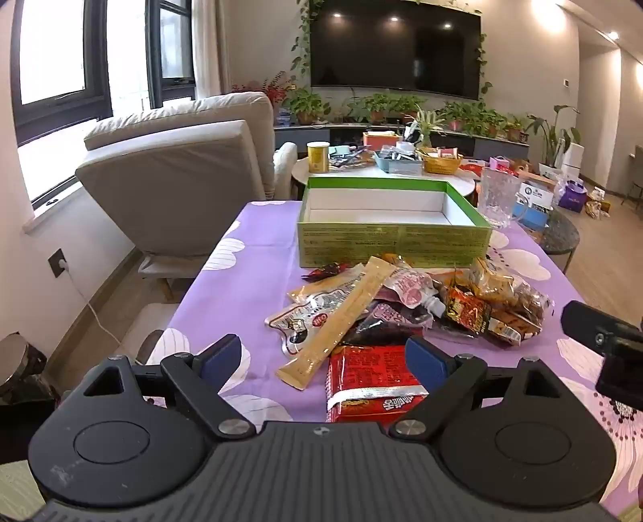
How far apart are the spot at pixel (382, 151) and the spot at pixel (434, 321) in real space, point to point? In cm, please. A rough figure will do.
Approximately 97 centimeters.
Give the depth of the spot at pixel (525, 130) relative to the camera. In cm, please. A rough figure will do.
Approximately 223 centimeters.
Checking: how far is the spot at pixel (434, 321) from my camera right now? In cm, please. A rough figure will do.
Approximately 31 centimeters.
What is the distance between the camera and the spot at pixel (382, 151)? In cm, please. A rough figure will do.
Approximately 112 centimeters.
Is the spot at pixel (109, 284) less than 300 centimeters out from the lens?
Yes.
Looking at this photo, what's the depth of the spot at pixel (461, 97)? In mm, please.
Approximately 2194 millimeters.
